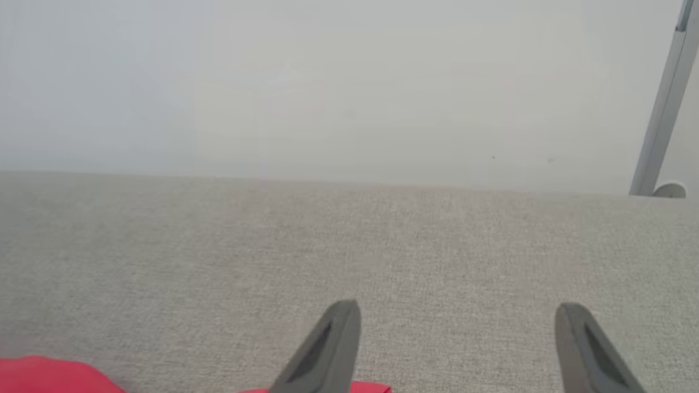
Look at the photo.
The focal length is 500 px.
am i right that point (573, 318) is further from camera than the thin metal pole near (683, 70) No.
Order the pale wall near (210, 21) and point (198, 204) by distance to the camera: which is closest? Point (198, 204).
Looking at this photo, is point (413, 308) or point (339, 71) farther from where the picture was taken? Point (339, 71).
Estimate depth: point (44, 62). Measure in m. Around 0.598m.
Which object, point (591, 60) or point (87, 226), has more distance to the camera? Point (591, 60).
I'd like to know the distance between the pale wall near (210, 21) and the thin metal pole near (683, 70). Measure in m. Around 0.521m.
